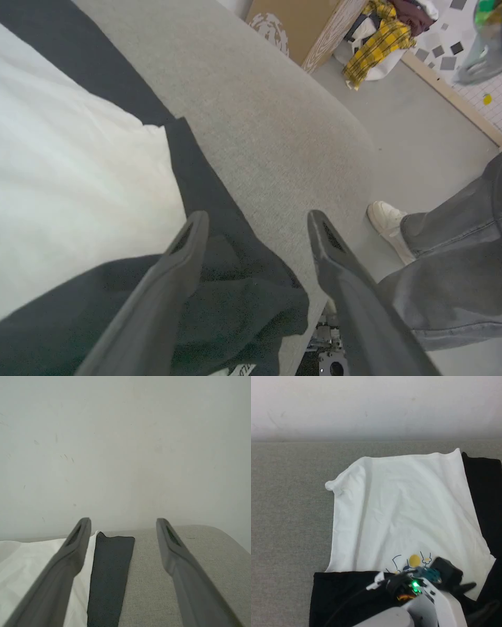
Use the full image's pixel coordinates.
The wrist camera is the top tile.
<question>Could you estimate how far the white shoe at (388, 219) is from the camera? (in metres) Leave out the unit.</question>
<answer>0.874</answer>
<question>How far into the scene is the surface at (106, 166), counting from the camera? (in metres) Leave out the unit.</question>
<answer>0.176</answer>
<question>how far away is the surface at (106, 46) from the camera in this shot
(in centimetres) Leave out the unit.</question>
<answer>23.0</answer>
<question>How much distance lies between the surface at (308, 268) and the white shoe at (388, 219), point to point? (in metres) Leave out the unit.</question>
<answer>0.795</answer>
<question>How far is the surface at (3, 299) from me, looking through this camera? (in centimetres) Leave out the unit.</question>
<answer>12.7</answer>
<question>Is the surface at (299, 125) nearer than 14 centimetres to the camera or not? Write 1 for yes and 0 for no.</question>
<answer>0</answer>
